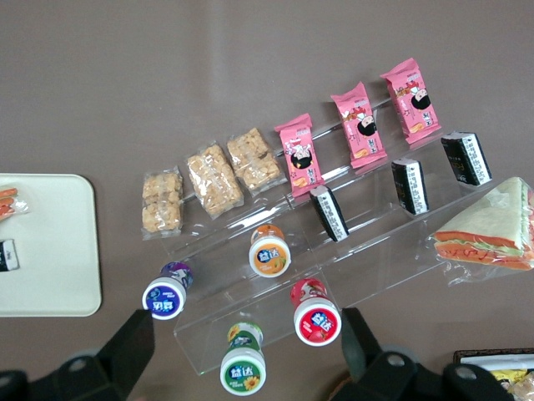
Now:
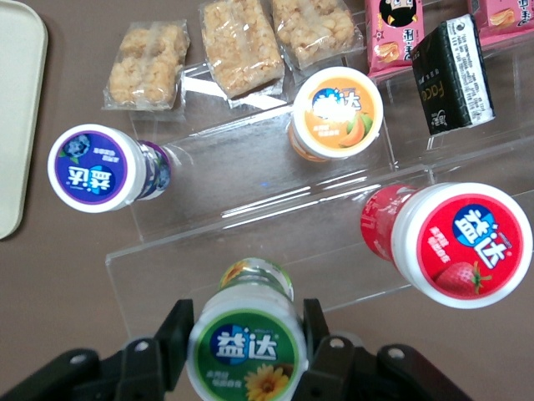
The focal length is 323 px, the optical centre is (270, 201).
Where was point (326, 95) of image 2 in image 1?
[263, 252]
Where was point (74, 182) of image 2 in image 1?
[156, 308]
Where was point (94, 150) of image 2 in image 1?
[162, 294]
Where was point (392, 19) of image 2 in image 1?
[299, 165]
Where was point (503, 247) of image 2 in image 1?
[330, 323]
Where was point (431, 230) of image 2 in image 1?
[303, 322]
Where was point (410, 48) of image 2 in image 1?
[312, 178]
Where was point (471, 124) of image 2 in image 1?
[337, 241]
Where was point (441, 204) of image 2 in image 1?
[306, 312]
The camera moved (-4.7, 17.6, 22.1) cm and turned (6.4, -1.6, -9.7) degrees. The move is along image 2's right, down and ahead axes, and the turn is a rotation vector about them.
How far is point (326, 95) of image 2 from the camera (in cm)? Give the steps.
In image 1: (263, 252)
Lens distortion: small
Without the rotation = (263, 252) rotated by (-6.4, 1.6, 9.7) degrees = (260, 288)
Parallax in y = 288 - 95 = 193 px
Pixels from centre = 288 - 201 = 87 px
Depth = (focal length * move down - pixels from centre * move ahead) / parallax = (323 * 17.6 - 87 * 22.1) / 193 = (5684.8 - 1922.7) / 193 = 3762.1 / 193 = 19.5 cm
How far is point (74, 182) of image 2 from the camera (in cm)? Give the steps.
In image 1: (156, 308)
Lens distortion: small
Without the rotation = (156, 308) rotated by (-6.4, 1.6, 9.7) degrees = (142, 327)
Parallax in y = 327 - 182 = 145 px
Pixels from centre = 327 - 201 = 126 px
Depth = (focal length * move down - pixels from centre * move ahead) / parallax = (323 * 17.6 - 126 * 22.1) / 145 = (5684.8 - 2784.6) / 145 = 2900.2 / 145 = 20.0 cm
